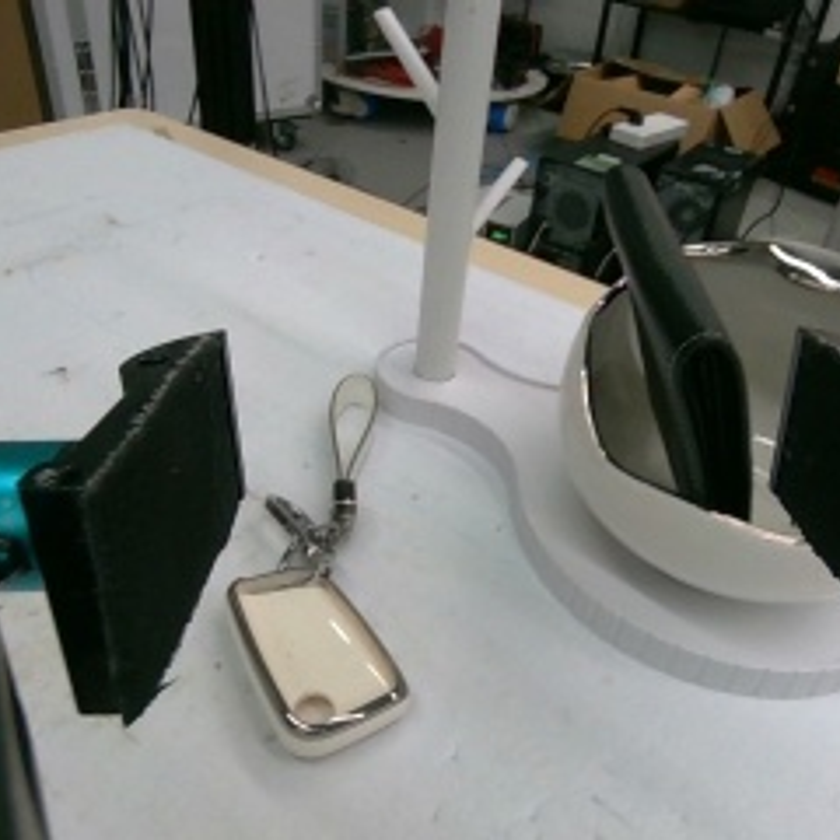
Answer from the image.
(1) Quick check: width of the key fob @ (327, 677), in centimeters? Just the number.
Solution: 3.7
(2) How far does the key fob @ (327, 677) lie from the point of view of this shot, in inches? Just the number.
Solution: 9.3
